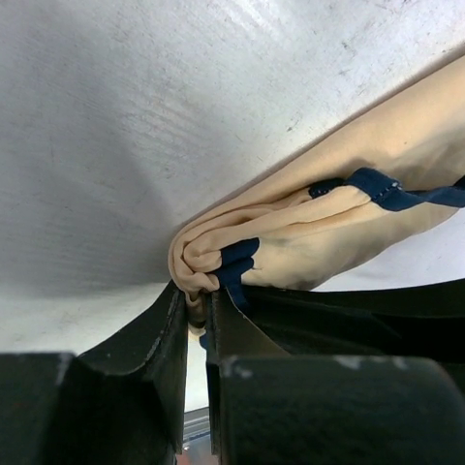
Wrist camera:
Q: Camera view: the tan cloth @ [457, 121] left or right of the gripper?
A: right
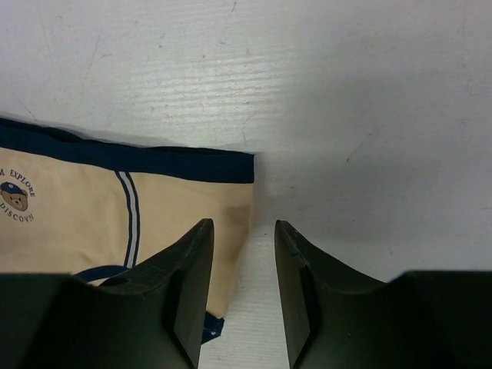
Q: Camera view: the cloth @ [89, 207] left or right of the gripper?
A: left
